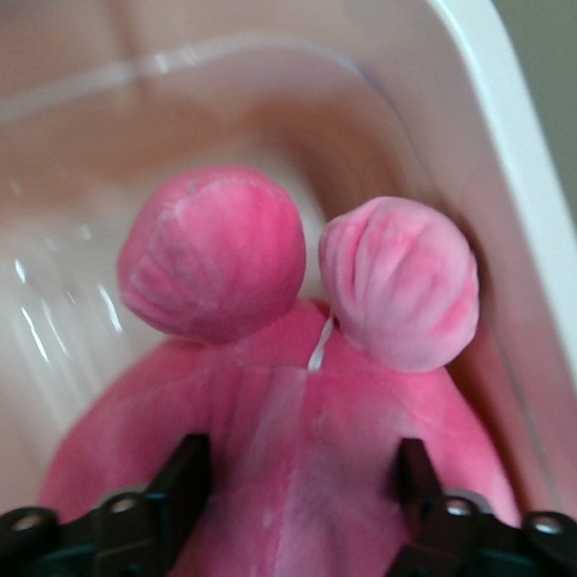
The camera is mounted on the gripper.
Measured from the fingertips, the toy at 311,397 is 2.6 centimeters away.
